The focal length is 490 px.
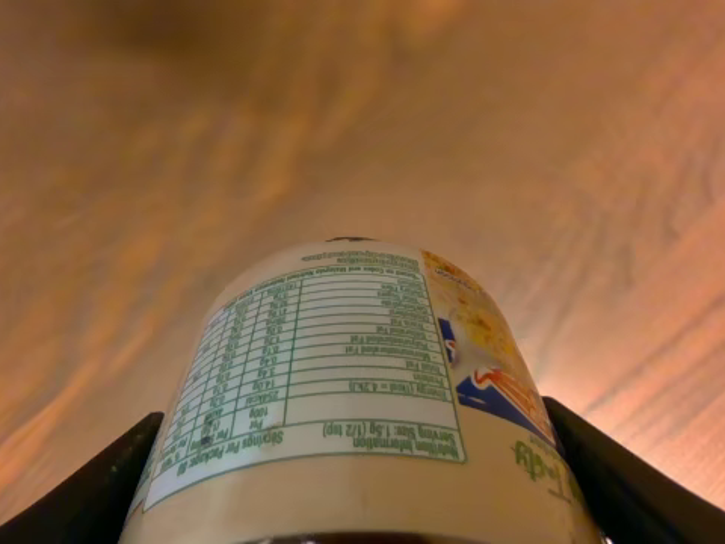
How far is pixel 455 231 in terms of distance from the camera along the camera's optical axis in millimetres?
260

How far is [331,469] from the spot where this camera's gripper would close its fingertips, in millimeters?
43

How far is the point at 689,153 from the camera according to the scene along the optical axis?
0.274m

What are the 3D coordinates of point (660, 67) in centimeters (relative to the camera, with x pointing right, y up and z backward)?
(15.7, 10.8, -26.3)

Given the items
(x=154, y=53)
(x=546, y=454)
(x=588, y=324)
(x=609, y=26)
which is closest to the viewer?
(x=546, y=454)

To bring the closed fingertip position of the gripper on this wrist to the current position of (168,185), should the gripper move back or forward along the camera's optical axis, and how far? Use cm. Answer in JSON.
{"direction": "forward", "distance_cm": 13.8}

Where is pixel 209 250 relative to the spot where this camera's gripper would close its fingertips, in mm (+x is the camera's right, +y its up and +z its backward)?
(-72, 45, -146)

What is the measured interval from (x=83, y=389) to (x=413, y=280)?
0.751 ft

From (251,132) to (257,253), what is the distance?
59mm

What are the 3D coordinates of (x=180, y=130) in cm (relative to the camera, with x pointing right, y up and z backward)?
(-8.7, 6.7, -22.9)

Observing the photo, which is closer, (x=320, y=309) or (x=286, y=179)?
(x=320, y=309)

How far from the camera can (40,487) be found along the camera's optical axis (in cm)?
24.8

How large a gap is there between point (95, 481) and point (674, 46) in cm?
31.7

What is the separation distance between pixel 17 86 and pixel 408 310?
9.18 inches

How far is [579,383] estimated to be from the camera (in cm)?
28.8

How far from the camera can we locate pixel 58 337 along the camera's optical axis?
0.236 meters

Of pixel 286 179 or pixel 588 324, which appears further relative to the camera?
pixel 588 324

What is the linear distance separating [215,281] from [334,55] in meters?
0.126

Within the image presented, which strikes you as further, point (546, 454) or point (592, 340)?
point (592, 340)

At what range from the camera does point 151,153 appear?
22.9 cm

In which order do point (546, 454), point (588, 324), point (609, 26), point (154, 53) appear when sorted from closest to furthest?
point (546, 454)
point (154, 53)
point (609, 26)
point (588, 324)

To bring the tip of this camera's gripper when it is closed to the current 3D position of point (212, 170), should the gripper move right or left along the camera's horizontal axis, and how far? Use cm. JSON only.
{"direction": "left", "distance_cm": 6.9}

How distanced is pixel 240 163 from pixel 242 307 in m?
0.171

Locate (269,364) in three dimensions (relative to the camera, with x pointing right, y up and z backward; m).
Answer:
(-0.013, -0.013, -0.067)

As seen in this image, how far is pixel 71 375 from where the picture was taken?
9.47 inches

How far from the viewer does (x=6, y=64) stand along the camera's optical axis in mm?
211

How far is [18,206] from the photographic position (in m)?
0.222
